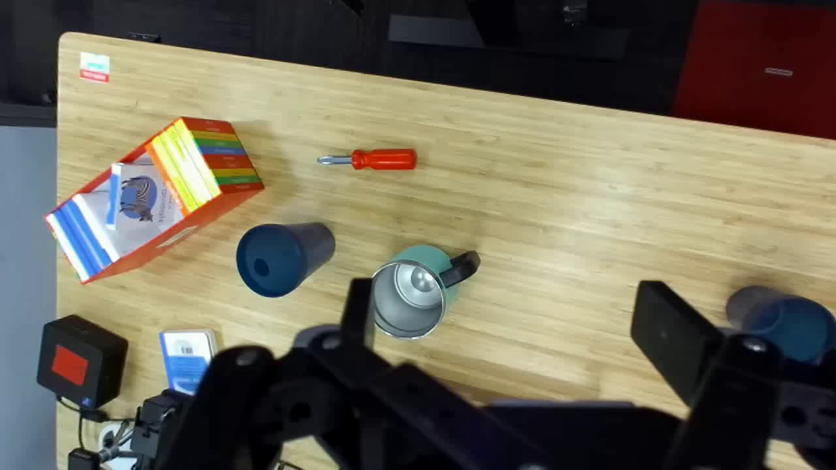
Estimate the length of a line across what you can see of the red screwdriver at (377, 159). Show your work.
Real size ≈ 13.3 cm
Endpoints: (317, 159), (416, 159)
Size in pixels = 416 - 317 = 99 px
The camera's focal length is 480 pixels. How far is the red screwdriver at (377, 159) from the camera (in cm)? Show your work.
Depth = focal length * real size / size in pixels = 480 * 13.3 / 99 = 64.5 cm
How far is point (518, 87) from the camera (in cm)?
134.7
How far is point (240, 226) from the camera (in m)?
0.693
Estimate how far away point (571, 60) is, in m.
1.300
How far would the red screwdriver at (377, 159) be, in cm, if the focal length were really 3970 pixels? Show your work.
Depth = focal length * real size / size in pixels = 3970 * 13.3 / 99 = 533.3 cm
